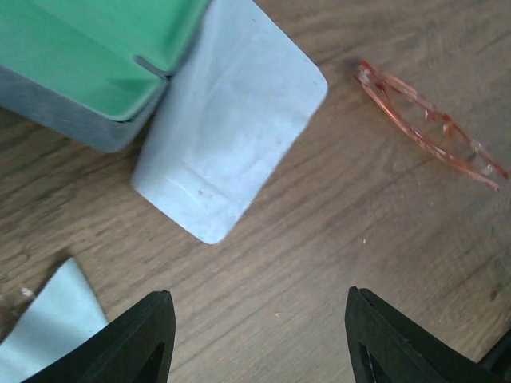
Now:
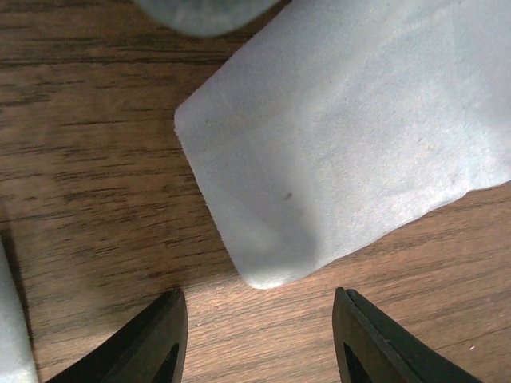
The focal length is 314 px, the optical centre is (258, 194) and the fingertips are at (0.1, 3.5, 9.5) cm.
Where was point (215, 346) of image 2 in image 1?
[200, 288]
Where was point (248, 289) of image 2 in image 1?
[202, 249]
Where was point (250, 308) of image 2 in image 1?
[208, 260]
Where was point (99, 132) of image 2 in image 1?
[101, 200]
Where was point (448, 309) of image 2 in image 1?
[330, 223]
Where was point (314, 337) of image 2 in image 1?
[254, 266]
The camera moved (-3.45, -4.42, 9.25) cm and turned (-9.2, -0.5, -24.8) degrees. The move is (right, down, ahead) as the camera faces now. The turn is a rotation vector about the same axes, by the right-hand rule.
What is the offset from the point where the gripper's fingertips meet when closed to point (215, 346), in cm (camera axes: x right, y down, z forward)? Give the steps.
In image 1: (200, 288)
Lens distortion: small
With the camera's turn undone = (200, 288) rotated by (9.2, 0.5, 24.8) degrees = (182, 205)
Shift in y = 205 - 346 = -141 px
Pixels from centre = 205 - 194 = 11 px
Depth = (focal length × move down - pixels from centre × move ahead) / shift = (314 × (-4.42) - 11 × 9.25) / (-141) = (-1387.88 - 101.75) / (-141) = -1489.63 / (-141) = 10.6 cm
Right of the camera = (x - centre x) × depth / focal length = (215 - 258) × 10.6 / 314 = -1.5 cm
Down from the camera = (y - centre y) × depth / focal length = (346 - 194) × 10.6 / 314 = 5.1 cm
Offset = (right, down, depth) - fingertips = (-1.5, 5.1, 10.6) - (0.1, 3.5, 9.5) = (-1.6, 1.6, 1.1) cm
If I closed now, would that point be between the fingertips? no
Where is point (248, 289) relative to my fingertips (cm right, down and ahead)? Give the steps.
In image 1: (202, 249)
Lens distortion: small
With the camera's turn undone = (202, 249) rotated by (9.2, 0.5, 24.8) degrees = (198, 172)
Shift in y = 172 - 289 = -117 px
Pixels from centre = 172 - 194 = -22 px
Depth = (focal length × move down - pixels from centre × move ahead) / shift = (314 × (-4.42) - (-22) × 9.25) / (-117) = (-1387.88 - (-203.5)) / (-117) = -1184.38 / (-117) = 10.1 cm
Right of the camera = (x - centre x) × depth / focal length = (248 - 258) × 10.1 / 314 = -0.3 cm
Down from the camera = (y - centre y) × depth / focal length = (289 - 194) × 10.1 / 314 = 3.1 cm
Offset = (right, down, depth) - fingertips = (-0.3, 3.1, 10.1) - (0.1, 3.5, 9.5) = (-0.4, -0.4, 0.6) cm
If I closed now, would that point be between the fingertips? maybe
